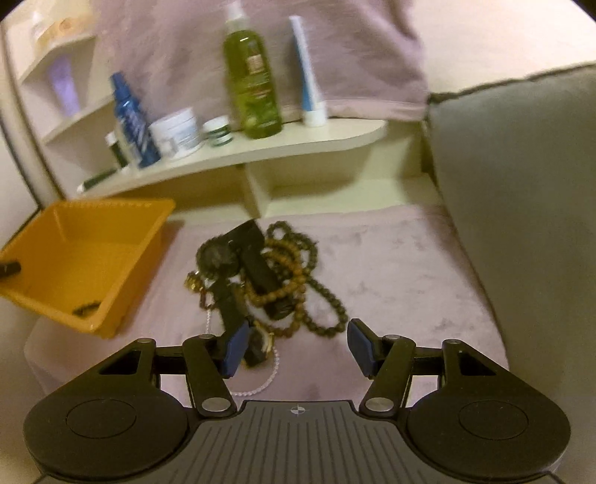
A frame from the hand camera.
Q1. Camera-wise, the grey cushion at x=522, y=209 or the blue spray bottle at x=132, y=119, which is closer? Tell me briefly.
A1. Going with the grey cushion.

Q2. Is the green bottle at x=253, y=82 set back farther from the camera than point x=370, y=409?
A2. Yes.

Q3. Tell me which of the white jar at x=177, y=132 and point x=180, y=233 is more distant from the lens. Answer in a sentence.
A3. Point x=180, y=233 lies farther out.

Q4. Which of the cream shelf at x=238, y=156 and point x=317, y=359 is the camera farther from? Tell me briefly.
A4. the cream shelf at x=238, y=156

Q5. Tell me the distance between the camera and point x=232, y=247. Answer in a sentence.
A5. It's roughly 27.6 cm from the lens.

